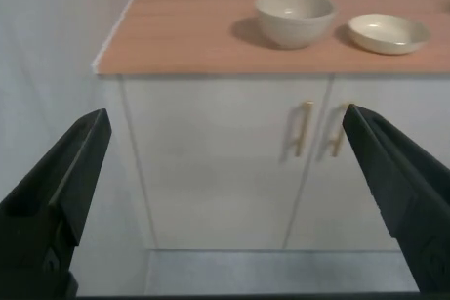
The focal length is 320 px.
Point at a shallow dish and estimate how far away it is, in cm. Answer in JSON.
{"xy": [387, 32], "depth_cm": 64.2}
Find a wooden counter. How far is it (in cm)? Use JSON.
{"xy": [185, 20], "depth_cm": 70.1}
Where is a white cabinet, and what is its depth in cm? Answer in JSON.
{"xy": [225, 156], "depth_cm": 71.5}
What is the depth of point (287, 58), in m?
0.56
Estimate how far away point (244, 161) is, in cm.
72.6
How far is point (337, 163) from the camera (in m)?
0.73
